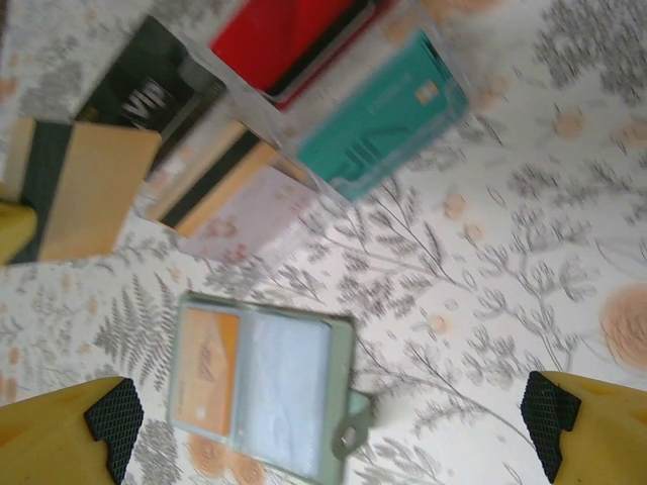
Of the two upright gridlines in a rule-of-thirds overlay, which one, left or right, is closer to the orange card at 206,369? left
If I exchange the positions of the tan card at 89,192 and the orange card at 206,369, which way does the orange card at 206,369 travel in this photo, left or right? left
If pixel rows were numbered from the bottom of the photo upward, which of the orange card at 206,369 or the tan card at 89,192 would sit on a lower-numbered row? the orange card
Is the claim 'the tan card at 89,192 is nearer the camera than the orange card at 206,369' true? yes
